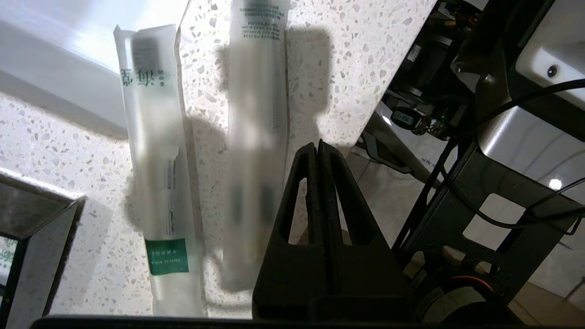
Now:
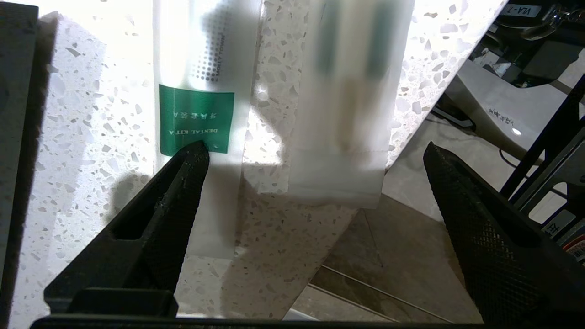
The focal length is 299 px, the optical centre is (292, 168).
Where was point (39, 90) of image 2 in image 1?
[69, 235]
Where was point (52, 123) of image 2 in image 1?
[75, 252]
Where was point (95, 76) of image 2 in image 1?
[105, 226]
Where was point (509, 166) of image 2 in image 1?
hidden
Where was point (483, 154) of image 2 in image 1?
hidden
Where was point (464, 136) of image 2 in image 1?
[409, 176]
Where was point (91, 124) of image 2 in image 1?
[100, 252]
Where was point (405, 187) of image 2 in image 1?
hidden
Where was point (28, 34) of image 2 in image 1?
[70, 213]
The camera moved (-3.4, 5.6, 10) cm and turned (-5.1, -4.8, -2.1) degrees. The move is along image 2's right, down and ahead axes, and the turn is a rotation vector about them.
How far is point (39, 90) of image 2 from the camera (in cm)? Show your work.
Match in image 1: (69, 235)
Lens distortion: small
Without the rotation = (69, 235) rotated by (5.1, 4.8, 2.1) degrees = (107, 197)
Disparity in y = 197 - 90 = 107 px
Pixels from centre = 197 - 168 = 29 px
Depth = (focal length * move down - pixels from centre * move ahead) / disparity = (299 * 5.6 - 29 * 10) / 107 = (1674.4 - 290) / 107 = 1384.4 / 107 = 12.9 cm
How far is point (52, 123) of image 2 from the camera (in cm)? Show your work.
Match in image 1: (75, 252)
Lens distortion: small
Without the rotation = (75, 252) rotated by (5.1, 4.8, 2.1) degrees = (113, 213)
Disparity in y = 213 - 123 = 90 px
Pixels from centre = 213 - 168 = 45 px
Depth = (focal length * move down - pixels from centre * move ahead) / disparity = (299 * 5.6 - 45 * 10) / 90 = (1674.4 - 450) / 90 = 1224.4 / 90 = 13.6 cm
